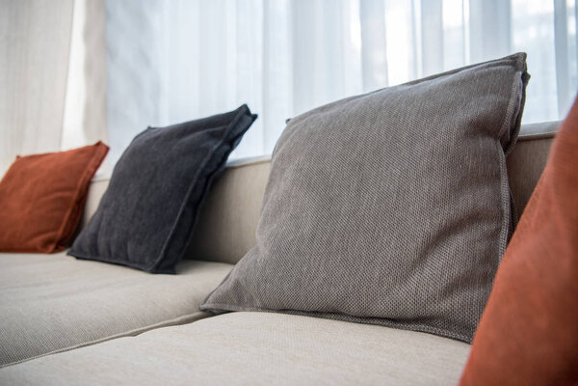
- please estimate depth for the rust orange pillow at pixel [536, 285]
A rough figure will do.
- The rust orange pillow at pixel [536, 285] is at a depth of 0.83 m.
